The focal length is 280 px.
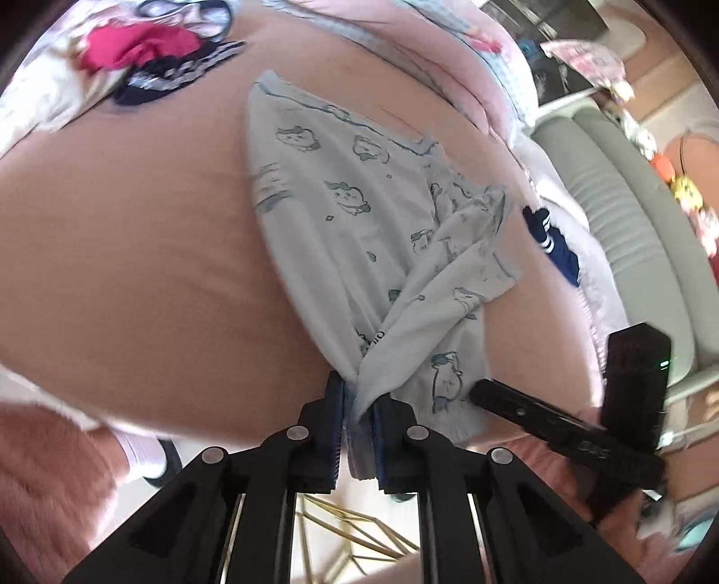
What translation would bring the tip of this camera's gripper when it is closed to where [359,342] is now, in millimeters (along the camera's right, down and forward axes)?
(2, -18, 8)

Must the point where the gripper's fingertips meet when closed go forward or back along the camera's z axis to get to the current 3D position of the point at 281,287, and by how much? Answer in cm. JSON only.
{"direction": "forward", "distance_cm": 2.3}

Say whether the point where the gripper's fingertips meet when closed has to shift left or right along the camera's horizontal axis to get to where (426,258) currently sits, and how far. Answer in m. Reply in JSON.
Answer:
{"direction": "right", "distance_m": 0.053}

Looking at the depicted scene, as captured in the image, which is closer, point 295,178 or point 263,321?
point 263,321

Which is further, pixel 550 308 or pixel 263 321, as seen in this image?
pixel 550 308

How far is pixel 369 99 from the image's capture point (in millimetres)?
331

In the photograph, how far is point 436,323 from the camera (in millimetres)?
155

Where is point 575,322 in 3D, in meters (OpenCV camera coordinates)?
(0.449, 0.031, 0.438)

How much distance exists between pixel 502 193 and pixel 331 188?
0.21 meters

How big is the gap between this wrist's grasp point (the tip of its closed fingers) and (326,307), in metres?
0.04

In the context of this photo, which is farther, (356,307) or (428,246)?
(428,246)

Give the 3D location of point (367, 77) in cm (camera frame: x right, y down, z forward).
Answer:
(2.3, -42.5, 38.3)

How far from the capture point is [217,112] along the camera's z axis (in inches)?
7.00

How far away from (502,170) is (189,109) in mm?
655

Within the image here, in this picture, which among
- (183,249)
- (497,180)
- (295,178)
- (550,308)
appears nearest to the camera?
(183,249)

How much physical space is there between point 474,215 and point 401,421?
228 mm

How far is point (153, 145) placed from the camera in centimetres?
13.8

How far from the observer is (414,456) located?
73mm

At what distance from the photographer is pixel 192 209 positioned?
0.463ft

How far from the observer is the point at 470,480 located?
0.206ft

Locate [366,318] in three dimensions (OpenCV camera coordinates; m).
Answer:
(0.006, 0.006, 0.150)

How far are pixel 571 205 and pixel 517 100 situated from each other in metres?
0.45

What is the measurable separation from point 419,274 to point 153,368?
0.17m

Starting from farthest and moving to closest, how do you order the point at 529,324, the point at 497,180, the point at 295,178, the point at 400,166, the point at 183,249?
the point at 497,180, the point at 529,324, the point at 400,166, the point at 295,178, the point at 183,249

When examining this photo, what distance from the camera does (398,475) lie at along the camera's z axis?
66mm

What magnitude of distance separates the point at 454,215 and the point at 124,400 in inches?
11.13

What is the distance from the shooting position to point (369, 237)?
18.6cm
